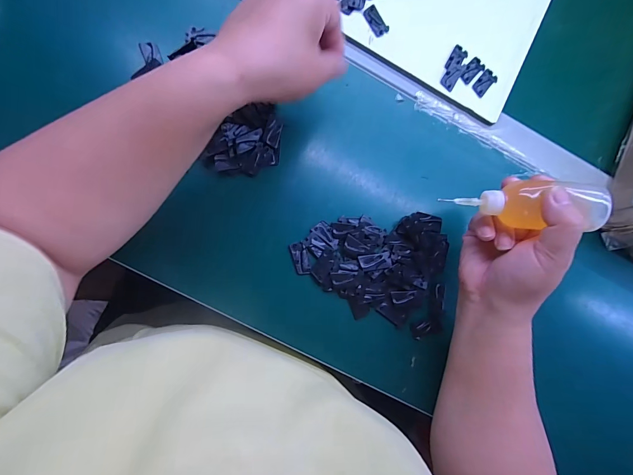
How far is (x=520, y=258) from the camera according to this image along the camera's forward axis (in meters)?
0.259

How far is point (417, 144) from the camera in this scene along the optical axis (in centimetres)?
37.2

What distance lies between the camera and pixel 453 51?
37.4 cm

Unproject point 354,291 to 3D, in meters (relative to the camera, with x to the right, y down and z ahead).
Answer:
(0.039, 0.055, 0.336)

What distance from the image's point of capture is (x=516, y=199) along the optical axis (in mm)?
262

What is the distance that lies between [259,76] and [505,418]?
0.331 m

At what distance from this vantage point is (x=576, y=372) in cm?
61.0

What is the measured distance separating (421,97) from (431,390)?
317 millimetres

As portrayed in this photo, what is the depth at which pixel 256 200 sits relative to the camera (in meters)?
0.346

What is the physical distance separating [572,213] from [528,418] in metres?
0.180

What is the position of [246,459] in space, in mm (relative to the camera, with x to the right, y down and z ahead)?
(-37, 117, 174)

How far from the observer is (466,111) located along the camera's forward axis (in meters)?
0.375

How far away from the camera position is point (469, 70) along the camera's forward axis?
0.374 m

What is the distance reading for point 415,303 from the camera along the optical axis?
347mm

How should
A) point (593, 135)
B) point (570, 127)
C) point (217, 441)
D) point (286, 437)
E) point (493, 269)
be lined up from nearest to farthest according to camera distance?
point (217, 441) → point (286, 437) → point (493, 269) → point (593, 135) → point (570, 127)

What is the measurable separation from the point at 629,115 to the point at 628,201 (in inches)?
5.70

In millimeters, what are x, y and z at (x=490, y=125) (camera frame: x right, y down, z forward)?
(201, -130, 380)

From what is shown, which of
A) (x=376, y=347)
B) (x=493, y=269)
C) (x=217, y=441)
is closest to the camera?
(x=217, y=441)

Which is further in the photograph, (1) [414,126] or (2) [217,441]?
(1) [414,126]

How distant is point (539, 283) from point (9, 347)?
0.329 meters

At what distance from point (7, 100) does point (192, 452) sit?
38.0 cm

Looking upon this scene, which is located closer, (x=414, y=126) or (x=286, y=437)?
(x=286, y=437)

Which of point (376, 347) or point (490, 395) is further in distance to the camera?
point (376, 347)
